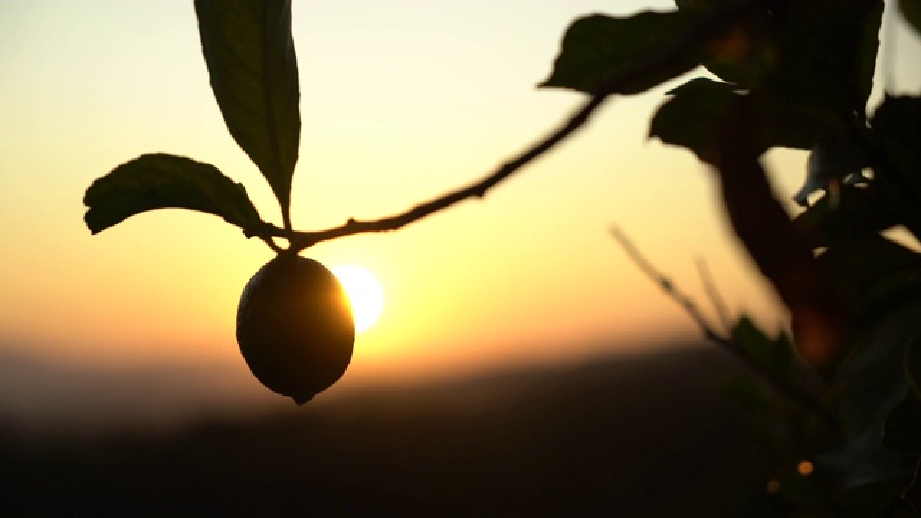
Give me the width of the lemon at (295,327), please. (in cm) Number only.
Answer:
5.0
Estimate depth: the lemon at (295,327). (in cm) Number only.
Answer:
60.9
